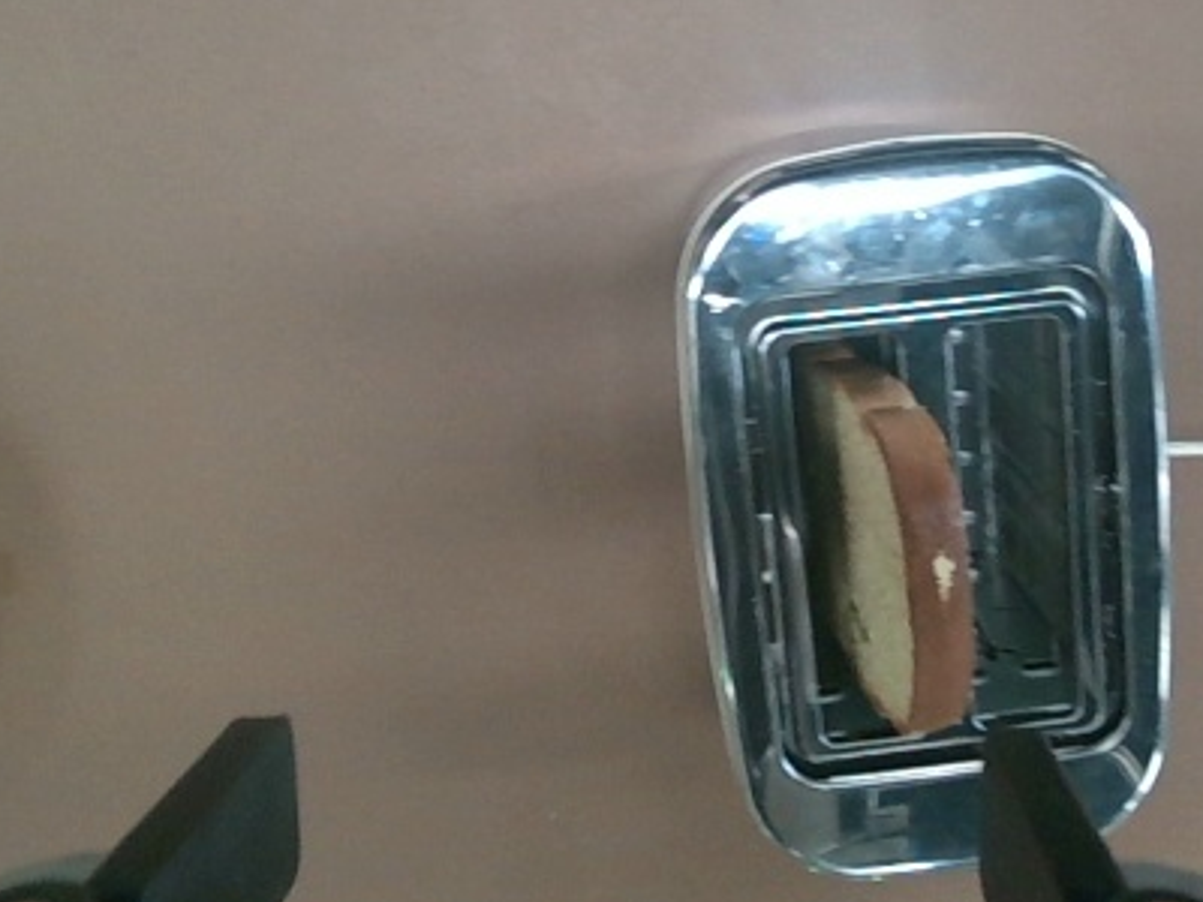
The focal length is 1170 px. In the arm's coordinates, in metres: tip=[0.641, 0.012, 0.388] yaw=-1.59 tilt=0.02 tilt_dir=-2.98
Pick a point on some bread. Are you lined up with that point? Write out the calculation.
Bread: pixel (891, 539)
Where the gripper would land: (686, 419)
Offset right in the picture ≈ 0.060 m
Offset up in the picture ≈ -0.027 m
Picture right, in the arm's axes = (cos(yaw), sin(yaw)) = (cos(-1.59), sin(-1.59)) = (-0.019, -1.000)
Picture up, in the arm's axes = (-sin(yaw), cos(yaw)) = (1.000, -0.019)
Move = offset right · picture right + offset up · picture up = 0.060 · (-0.019, -1.000) + (-0.027) · (1.000, -0.019) = (-0.028, -0.059) m
Target = tip + move = (0.641, 0.012) + (-0.028, -0.059) = (0.613, -0.047) m
Length of the move = √((-0.028)² + (-0.059)²) = 0.065 m
Lined up (within 0.02 m)? 0.065 ≥ 0.02, so no
